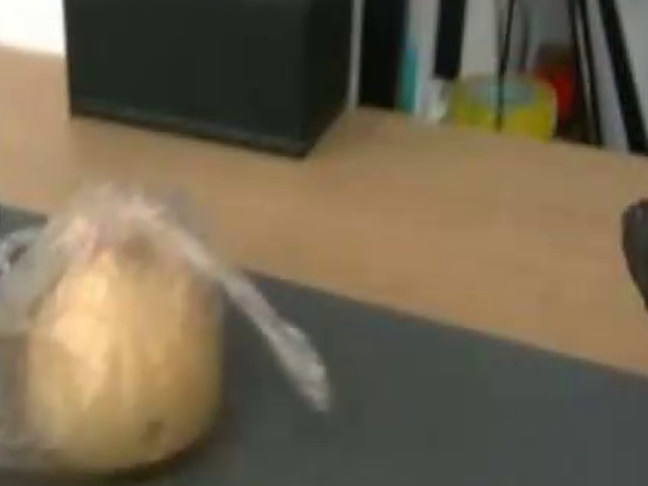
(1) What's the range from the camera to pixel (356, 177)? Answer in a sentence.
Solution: The depth is 52.7 centimeters.
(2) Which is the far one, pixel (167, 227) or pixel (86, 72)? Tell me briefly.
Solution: Looks like pixel (86, 72).
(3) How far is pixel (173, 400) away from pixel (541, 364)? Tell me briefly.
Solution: 18.0 centimeters
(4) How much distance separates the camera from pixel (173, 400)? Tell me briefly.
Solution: Approximately 27.7 centimeters.
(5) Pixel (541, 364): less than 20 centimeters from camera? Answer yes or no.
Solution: No.
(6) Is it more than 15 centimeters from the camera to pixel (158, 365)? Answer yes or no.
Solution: Yes.
